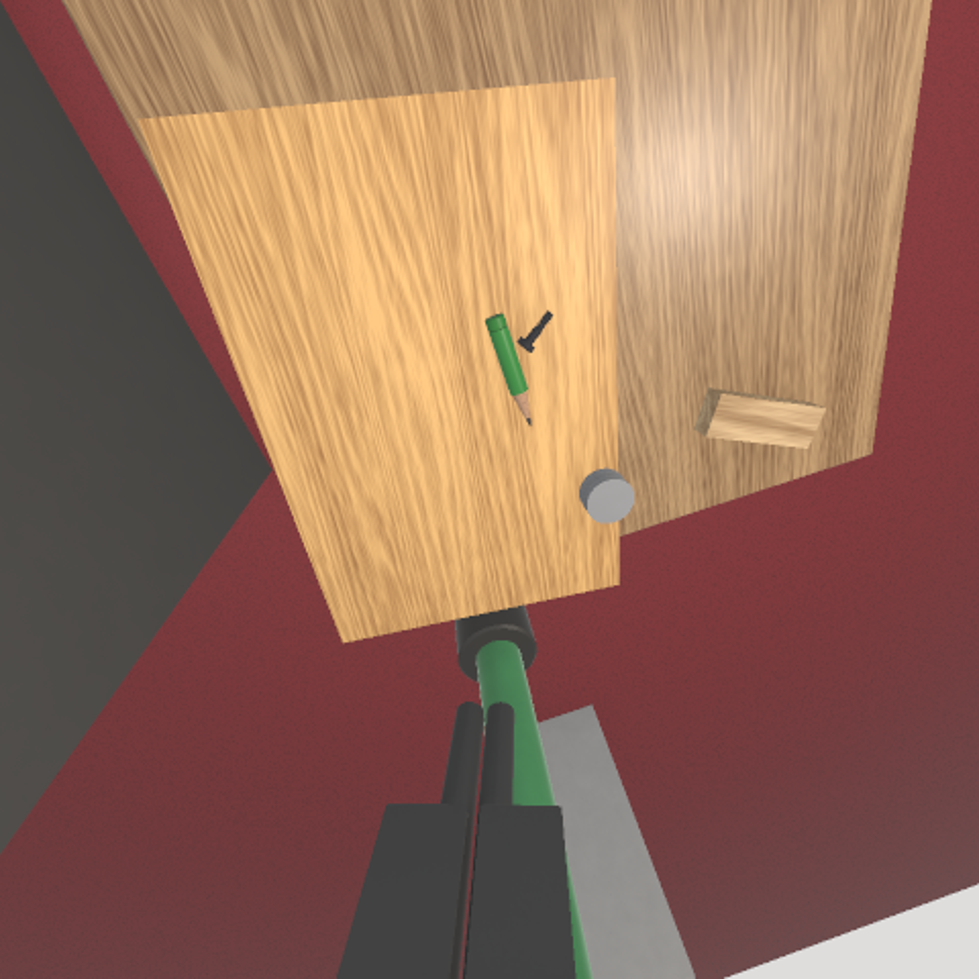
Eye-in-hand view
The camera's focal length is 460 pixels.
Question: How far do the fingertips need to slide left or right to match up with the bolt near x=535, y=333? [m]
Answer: right 0.021

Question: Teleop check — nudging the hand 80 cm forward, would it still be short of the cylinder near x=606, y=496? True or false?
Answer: false

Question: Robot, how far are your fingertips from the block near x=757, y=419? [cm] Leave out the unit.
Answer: 40.5

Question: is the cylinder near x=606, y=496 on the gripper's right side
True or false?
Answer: true

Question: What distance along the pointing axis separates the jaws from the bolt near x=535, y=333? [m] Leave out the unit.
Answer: 0.288

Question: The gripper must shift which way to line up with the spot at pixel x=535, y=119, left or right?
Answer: right

